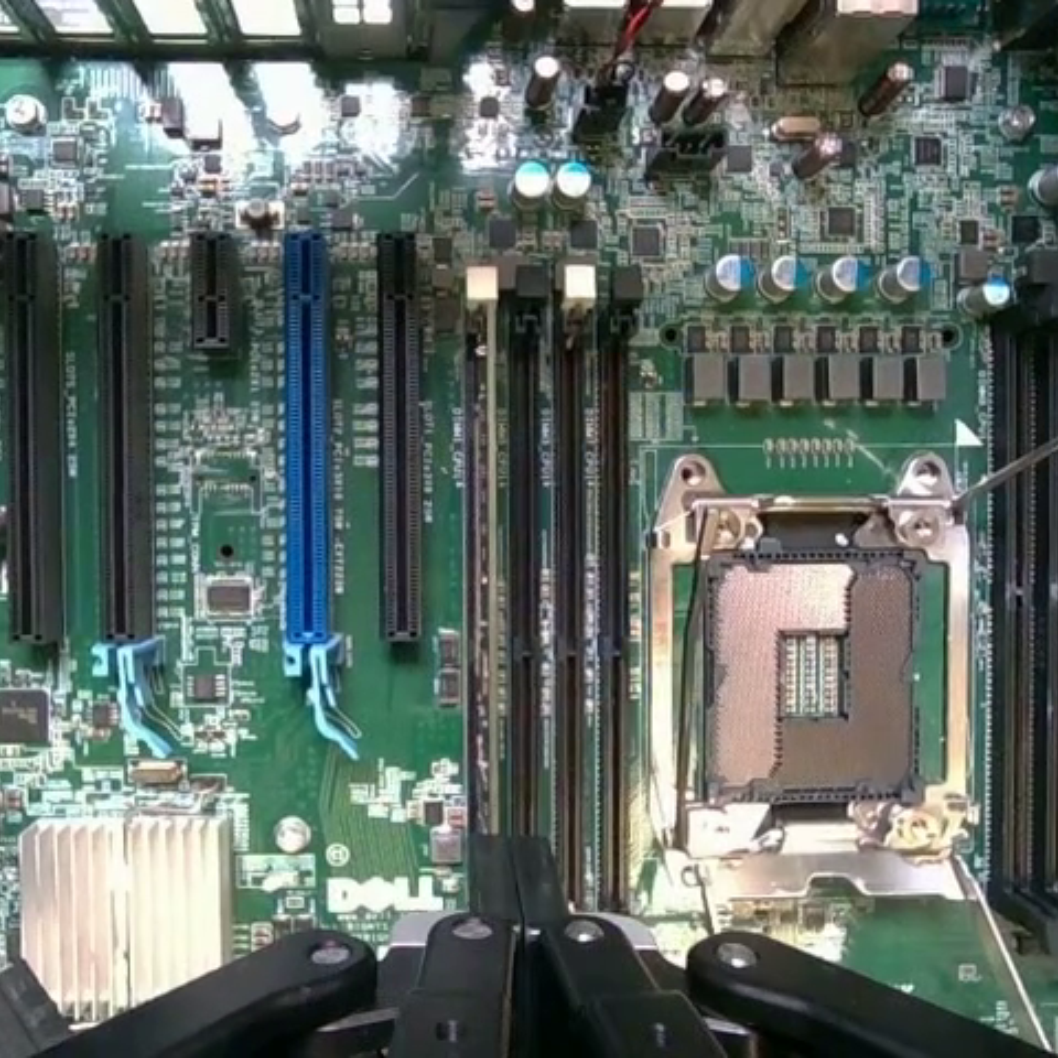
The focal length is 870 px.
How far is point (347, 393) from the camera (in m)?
0.20
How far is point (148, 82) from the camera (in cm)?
19.6
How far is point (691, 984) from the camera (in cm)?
9.3
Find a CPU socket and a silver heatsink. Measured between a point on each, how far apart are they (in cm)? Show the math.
CPU socket: at (814, 673), depth ≈ 20.2 cm
Silver heatsink: at (120, 913), depth ≈ 19.2 cm
Gap across the image ≈ 16.7 cm
Depth gap = 20.2 - 19.2 = 1.0 cm
Total distance = sqrt(gap across the image^2 + depth gap^2) = sqrt(16.7^2 + 1.0^2) = 16.7 cm
